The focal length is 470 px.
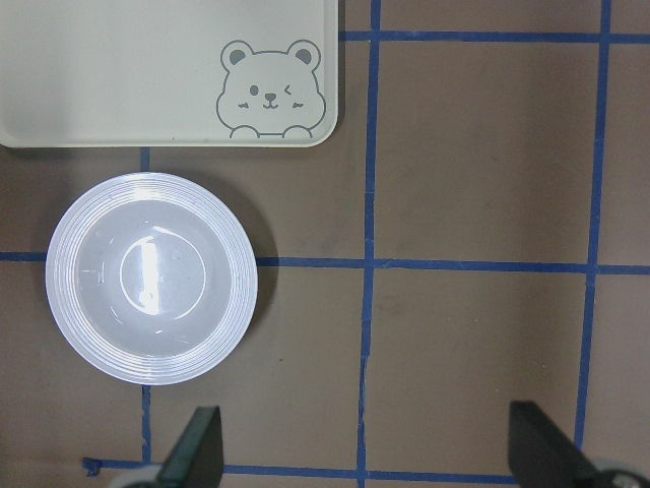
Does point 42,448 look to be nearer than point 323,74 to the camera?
No

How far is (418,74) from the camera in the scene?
494mm

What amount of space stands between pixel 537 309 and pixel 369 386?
0.201m

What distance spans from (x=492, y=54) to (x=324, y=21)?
0.581 feet

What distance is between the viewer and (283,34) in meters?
0.492

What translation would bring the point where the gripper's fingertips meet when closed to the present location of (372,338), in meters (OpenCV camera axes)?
(0.038, 0.046, 0.359)

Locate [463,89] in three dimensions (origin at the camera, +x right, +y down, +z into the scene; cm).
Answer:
(14.3, -16.1, 49.4)

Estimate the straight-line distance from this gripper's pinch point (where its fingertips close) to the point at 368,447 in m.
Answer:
0.408

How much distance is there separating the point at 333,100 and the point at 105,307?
0.330 meters

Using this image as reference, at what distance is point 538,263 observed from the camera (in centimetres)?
50.6

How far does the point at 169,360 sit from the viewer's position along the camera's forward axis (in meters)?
0.503

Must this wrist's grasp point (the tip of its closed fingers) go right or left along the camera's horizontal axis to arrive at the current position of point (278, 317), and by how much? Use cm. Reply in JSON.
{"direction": "left", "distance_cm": 6.5}

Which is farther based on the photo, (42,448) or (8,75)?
(42,448)

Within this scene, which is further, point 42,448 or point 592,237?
point 42,448

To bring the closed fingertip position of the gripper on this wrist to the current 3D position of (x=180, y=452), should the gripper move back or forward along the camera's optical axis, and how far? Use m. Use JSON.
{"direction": "back", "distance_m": 0.042}

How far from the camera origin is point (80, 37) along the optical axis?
19.66 inches

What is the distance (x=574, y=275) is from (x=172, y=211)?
1.415 feet

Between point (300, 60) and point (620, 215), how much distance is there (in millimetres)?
375

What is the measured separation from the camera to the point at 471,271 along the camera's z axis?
1.670 feet

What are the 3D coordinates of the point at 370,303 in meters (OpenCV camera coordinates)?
(0.047, 0.065, 0.516)

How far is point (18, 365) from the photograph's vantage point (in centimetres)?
53.5

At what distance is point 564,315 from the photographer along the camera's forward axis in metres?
0.510

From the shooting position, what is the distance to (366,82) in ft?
1.628

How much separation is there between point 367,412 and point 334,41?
40.1 centimetres

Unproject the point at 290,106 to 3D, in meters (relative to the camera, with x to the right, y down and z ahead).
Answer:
(-0.038, -0.145, 0.498)
